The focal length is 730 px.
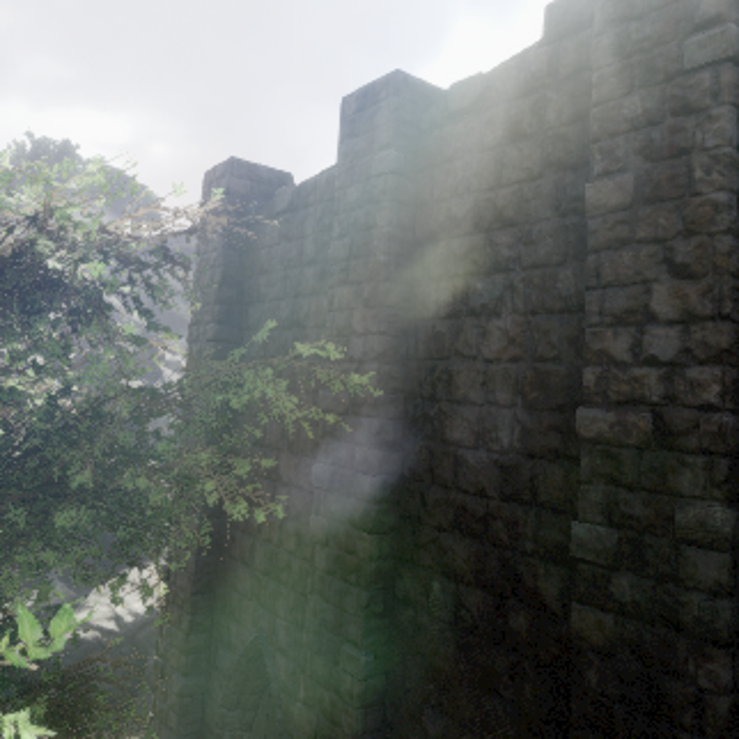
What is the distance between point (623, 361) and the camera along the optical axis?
5965mm

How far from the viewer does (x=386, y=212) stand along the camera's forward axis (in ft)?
29.3

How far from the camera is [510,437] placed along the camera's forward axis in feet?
24.4

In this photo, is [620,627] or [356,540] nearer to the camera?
[620,627]

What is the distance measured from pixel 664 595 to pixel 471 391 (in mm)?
3106

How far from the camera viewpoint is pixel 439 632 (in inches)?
316

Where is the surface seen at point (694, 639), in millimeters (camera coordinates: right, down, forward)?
(2357, 1954, 5256)

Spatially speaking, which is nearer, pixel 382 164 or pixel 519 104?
pixel 519 104

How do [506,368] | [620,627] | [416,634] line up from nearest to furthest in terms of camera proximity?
[620,627], [506,368], [416,634]

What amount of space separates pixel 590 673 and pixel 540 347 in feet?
9.80

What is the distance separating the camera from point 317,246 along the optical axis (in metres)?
11.0

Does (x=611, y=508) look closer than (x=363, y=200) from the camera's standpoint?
Yes

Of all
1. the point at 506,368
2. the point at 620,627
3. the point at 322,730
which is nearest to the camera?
the point at 620,627

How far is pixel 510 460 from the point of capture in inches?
292

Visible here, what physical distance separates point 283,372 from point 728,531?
24.8 ft

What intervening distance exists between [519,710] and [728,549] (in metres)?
2.96

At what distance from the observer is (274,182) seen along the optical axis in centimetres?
1367

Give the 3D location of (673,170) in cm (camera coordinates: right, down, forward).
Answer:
(243, -159, 575)

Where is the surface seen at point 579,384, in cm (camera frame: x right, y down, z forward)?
(197, 14, 679)

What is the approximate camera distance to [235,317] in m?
13.1

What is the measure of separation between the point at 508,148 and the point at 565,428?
3137 millimetres

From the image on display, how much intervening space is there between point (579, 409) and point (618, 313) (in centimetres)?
88

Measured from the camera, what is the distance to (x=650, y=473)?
18.6 ft
